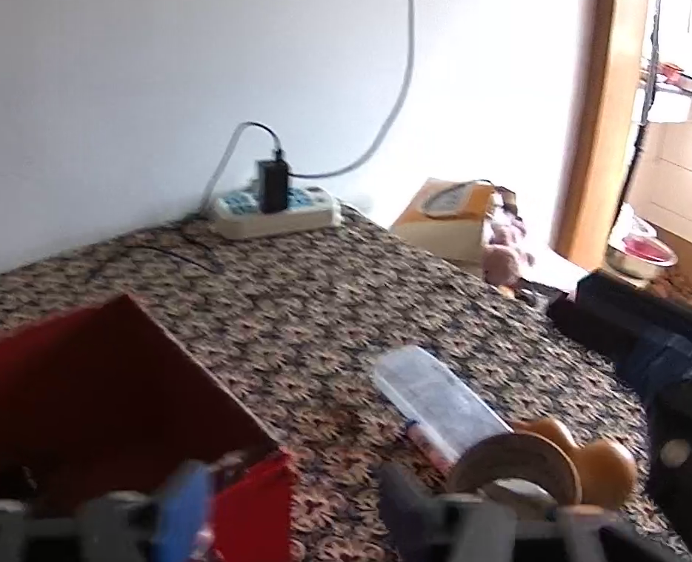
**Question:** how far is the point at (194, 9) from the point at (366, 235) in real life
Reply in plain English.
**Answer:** Looks like 39.8 cm.

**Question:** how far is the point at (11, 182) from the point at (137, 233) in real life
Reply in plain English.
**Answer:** Looks like 19.9 cm.

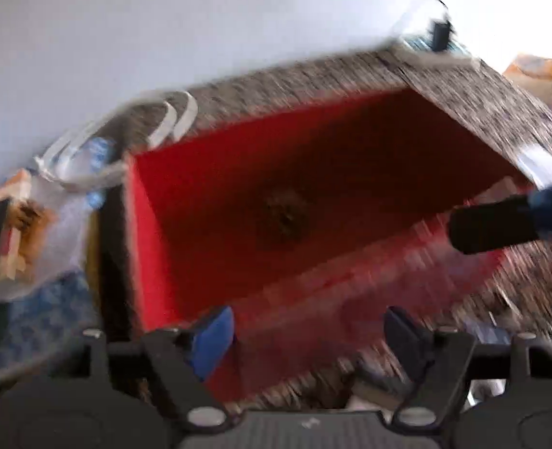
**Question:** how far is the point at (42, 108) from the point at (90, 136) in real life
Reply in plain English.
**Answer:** Looks like 12.8 cm.

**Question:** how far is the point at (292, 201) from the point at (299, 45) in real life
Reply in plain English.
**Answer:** Looks like 45.8 cm.

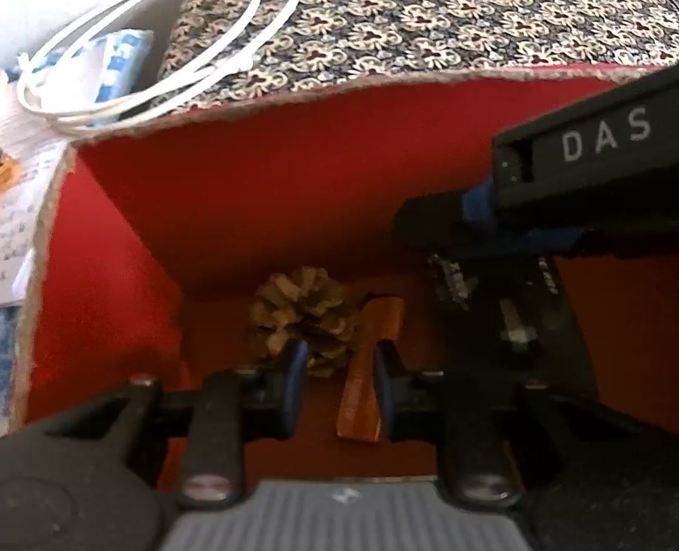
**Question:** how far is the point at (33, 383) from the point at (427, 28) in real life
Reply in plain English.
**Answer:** Looks like 36.7 cm.

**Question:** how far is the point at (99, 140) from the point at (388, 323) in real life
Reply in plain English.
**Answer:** Looks like 14.7 cm.

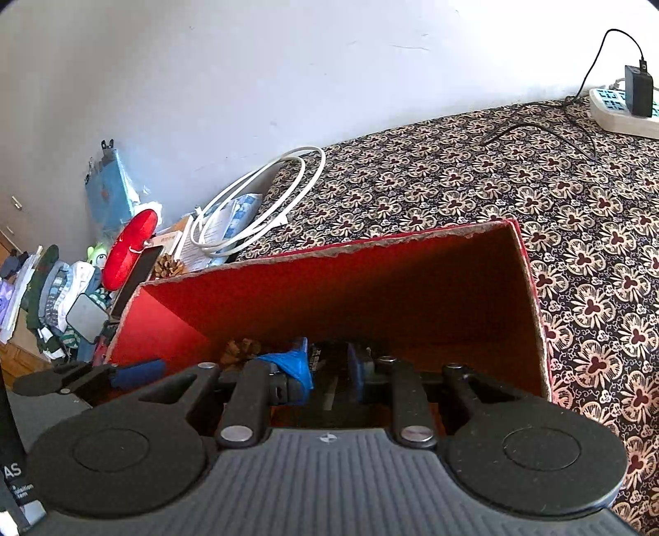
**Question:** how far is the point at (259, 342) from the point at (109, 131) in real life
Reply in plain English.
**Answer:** Looks like 69.5 cm.

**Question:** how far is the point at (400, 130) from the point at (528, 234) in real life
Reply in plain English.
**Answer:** Looks like 30.0 cm.

